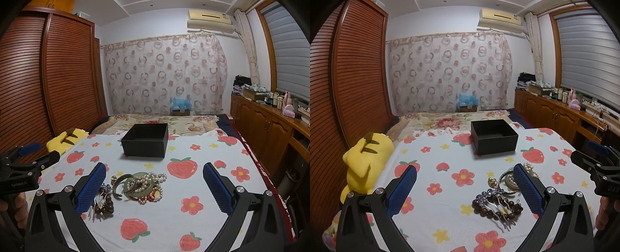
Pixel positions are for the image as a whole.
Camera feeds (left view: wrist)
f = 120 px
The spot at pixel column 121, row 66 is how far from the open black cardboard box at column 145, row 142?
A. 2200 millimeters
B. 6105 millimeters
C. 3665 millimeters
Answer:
A.
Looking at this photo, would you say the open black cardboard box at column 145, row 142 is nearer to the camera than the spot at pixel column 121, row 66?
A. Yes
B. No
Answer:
A.
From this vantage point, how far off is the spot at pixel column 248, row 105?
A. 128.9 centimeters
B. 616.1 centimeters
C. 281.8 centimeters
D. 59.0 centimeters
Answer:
A.
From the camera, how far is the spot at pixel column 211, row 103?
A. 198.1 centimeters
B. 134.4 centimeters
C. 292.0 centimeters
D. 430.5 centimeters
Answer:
A.
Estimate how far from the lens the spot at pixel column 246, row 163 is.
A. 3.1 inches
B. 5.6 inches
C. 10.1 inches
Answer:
C.
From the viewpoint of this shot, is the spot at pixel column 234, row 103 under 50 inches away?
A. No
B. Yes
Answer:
A.
